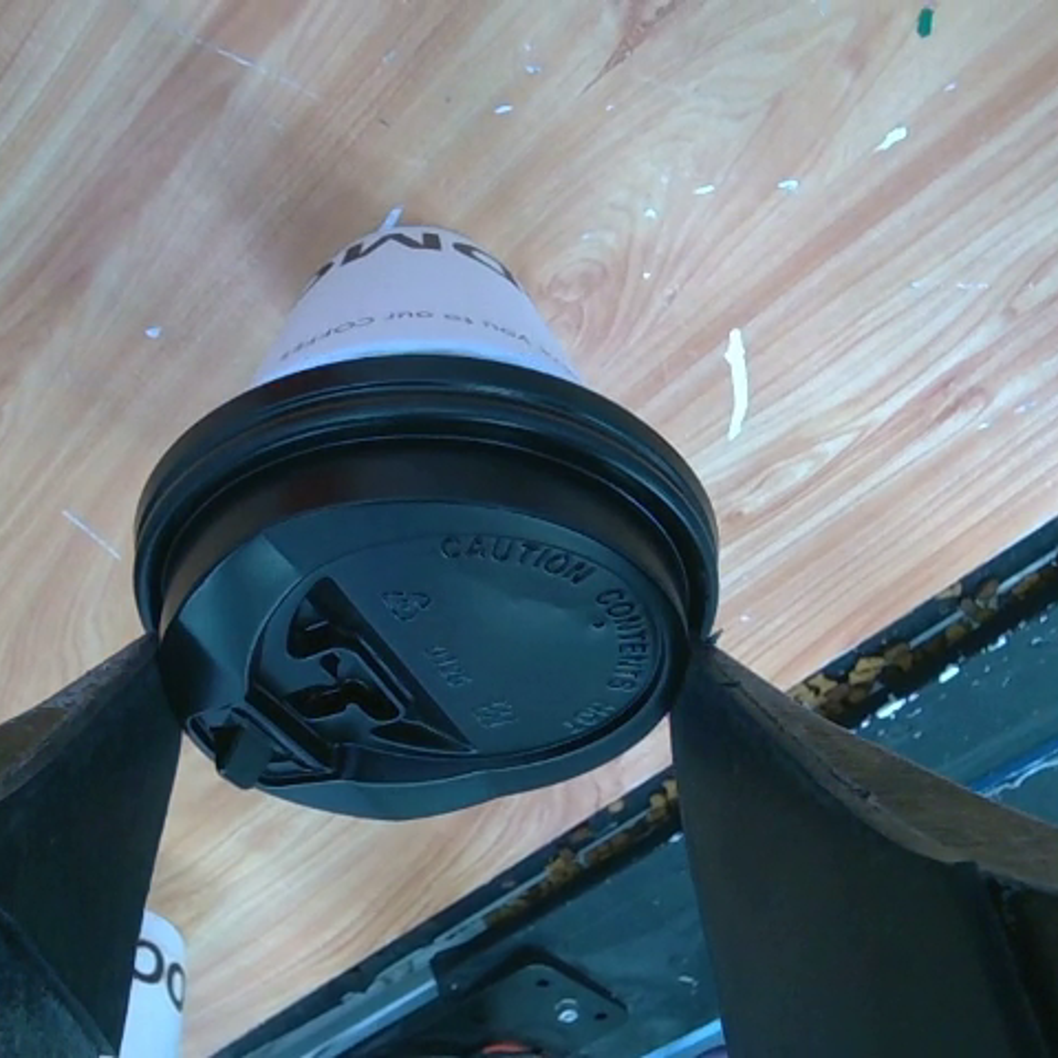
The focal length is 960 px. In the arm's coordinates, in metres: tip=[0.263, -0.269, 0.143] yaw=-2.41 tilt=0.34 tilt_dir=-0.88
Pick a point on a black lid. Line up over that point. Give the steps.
Black lid: pixel (430, 552)
Where the gripper would land: (429, 649)
Gap right in the picture: about -0.001 m
Gap up in the picture: about 0.030 m
Picture right, in the arm's axes = (cos(yaw), sin(yaw)) = (cos(-2.41), sin(-2.41)) = (-0.744, -0.668)
Picture up, in the arm's axes = (-sin(yaw), cos(yaw)) = (0.668, -0.744)
Move = gap right * picture right + gap up * picture up = -0.001 * (-0.744, -0.668) + 0.030 * (0.668, -0.744) = (0.021, -0.022) m
Target = tip + move = (0.263, -0.269) + (0.021, -0.022) = (0.284, -0.291) m
Length of the move = sqrt(0.021^2 + (-0.022)^2) = 0.030 m
Lined up to begin with (within 0.02 m)? 0.030 >= 0.02, so no
